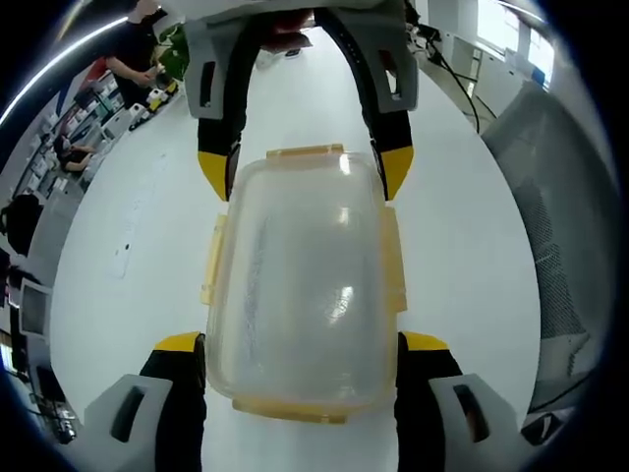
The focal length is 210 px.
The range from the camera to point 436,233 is 179 mm.
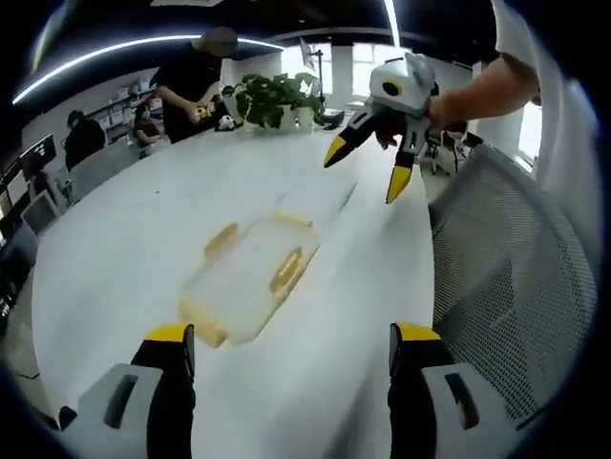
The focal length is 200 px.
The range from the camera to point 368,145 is 632 mm.
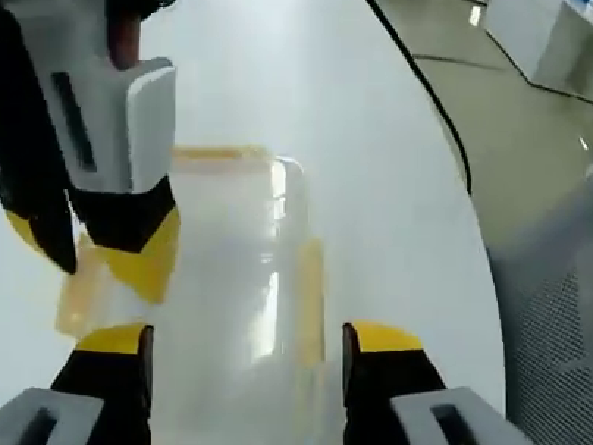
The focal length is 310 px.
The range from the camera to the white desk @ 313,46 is 354 mm.
